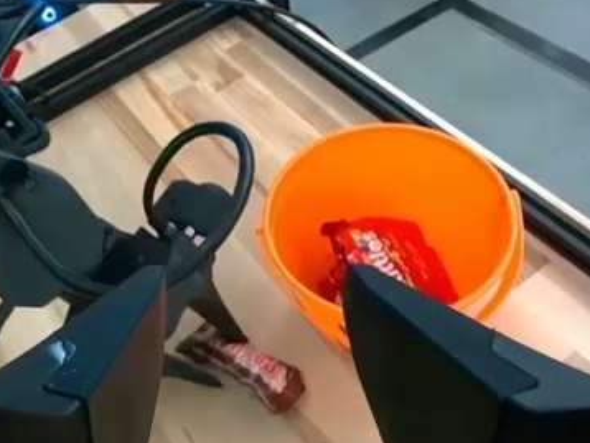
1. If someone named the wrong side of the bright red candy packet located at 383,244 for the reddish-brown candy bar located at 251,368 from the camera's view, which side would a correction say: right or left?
Left.
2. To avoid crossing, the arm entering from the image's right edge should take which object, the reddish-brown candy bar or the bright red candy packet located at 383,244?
The bright red candy packet.
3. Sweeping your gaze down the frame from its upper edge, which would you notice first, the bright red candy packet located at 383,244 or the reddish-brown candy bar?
The bright red candy packet.
